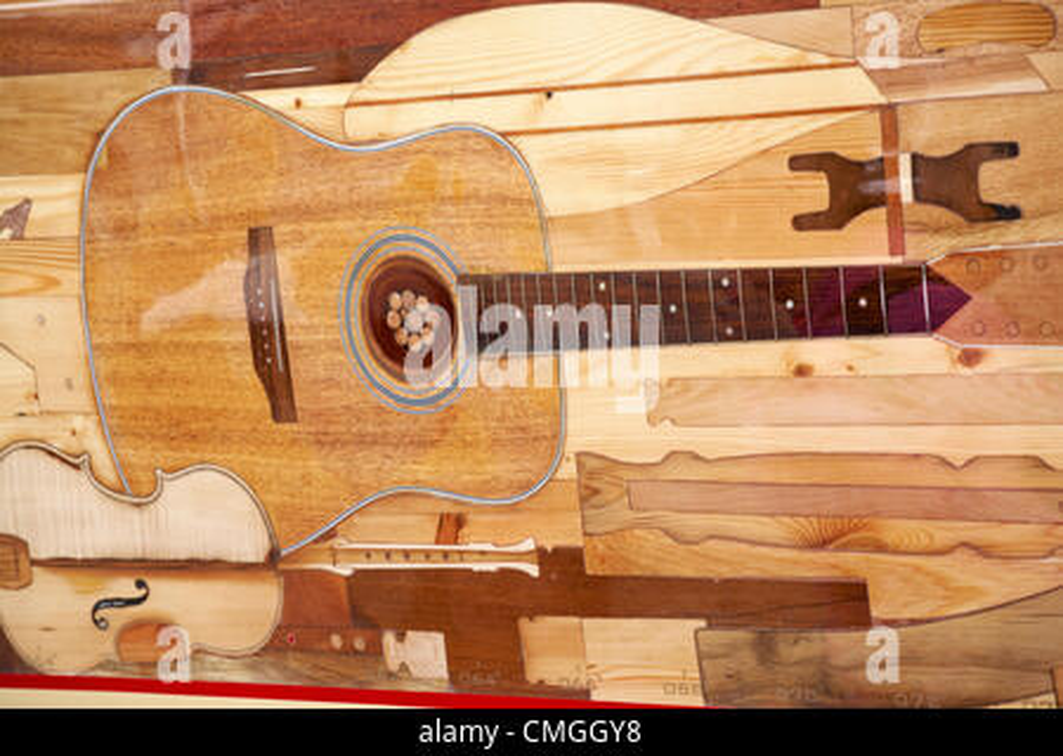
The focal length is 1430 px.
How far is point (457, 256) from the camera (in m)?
1.371
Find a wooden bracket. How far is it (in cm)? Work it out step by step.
Location: (924, 185)
Opposite edges: (790, 168), (1016, 154)
Apparent span = √((1016 − 790)² + (168 − 154)²) = 226 px
Actual span ≈ 20.3 cm
Distance = focal length × actual span / apparent span = 1430 × 20.3 / 226 = 128.4 cm
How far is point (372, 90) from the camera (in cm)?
138.2
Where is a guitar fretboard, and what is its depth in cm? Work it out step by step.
Location: (712, 303)
Opposite edges: (480, 308), (967, 298)
Apparent span = √((967 − 480)² + (308 − 298)²) = 487 px
Actual span ≈ 44.9 cm
Distance = focal length × actual span / apparent span = 1430 × 44.9 / 487 = 131.8 cm
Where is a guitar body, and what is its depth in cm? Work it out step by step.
Location: (310, 270)
Opposite edges: (88, 194), (556, 450)
Apparent span = √((556 − 88)² + (450 − 194)²) = 533 px
Actual span ≈ 53.1 cm
Distance = focal length × actual span / apparent span = 1430 × 53.1 / 533 = 142.5 cm
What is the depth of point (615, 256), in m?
1.347
